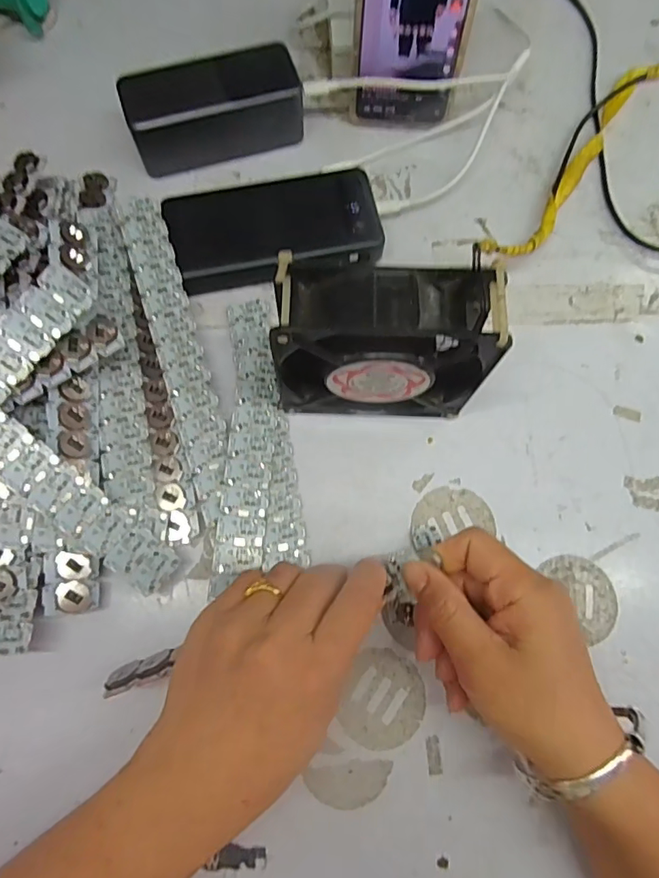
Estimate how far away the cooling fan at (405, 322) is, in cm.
30.8
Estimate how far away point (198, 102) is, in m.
0.37
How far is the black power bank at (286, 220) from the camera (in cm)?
38.2
